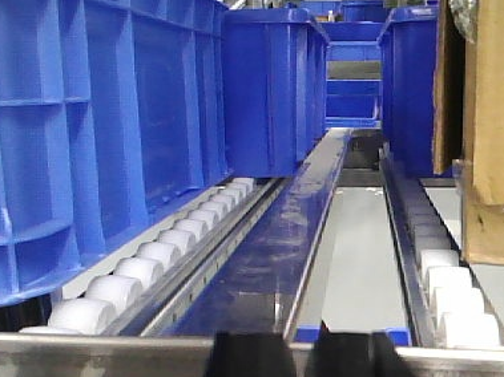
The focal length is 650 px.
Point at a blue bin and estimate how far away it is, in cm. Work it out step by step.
Position in the image: (408, 37)
Opposite edges: (408, 7), (408, 173)
Span in pixels = 173 - 7 = 166 px
Actual span ≈ 16.5 cm
Distance = focal length · actual span / span in pixels = 650 · 16.5 / 166 = 64.6 cm
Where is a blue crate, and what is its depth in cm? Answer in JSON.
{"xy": [51, 110], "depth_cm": 29.3}
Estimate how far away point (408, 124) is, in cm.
67.4
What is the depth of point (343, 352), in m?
0.105
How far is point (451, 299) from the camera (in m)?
0.310
